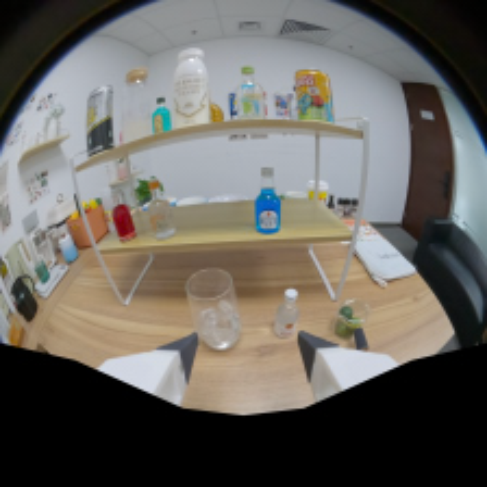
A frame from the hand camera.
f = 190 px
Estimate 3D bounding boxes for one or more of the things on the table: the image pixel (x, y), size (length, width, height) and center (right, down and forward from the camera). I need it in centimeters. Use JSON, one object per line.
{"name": "clear drinking glass", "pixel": [211, 296], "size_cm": [6.5, 6.5, 13.6], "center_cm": [-4.0, 11.1, 26.9]}

